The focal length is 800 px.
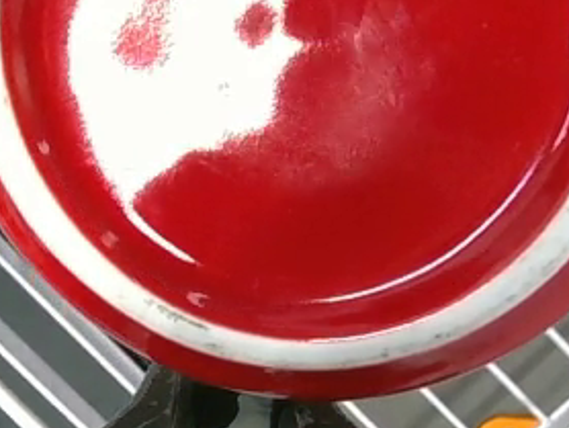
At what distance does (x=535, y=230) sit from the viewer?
97 mm

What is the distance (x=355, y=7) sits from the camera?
9.7cm

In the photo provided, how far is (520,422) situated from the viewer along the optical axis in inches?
13.89

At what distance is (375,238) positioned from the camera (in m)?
0.102

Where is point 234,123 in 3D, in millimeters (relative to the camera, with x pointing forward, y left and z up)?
(101, 6, 11)

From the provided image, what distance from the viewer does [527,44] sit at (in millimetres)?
96

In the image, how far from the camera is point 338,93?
3.91 inches

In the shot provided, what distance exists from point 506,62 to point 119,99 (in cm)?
4.8

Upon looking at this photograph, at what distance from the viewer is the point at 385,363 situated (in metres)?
0.101

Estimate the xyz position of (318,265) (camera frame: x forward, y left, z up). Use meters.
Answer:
(0.103, -0.004, -0.007)

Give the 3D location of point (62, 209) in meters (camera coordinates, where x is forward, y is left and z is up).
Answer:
(0.102, 0.029, 0.000)

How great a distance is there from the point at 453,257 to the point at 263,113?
30mm

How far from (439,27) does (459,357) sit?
0.041 m

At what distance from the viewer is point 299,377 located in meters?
0.104

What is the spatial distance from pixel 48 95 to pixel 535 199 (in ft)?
0.205

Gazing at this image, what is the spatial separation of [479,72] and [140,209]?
0.046 meters

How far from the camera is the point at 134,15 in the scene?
0.330 ft
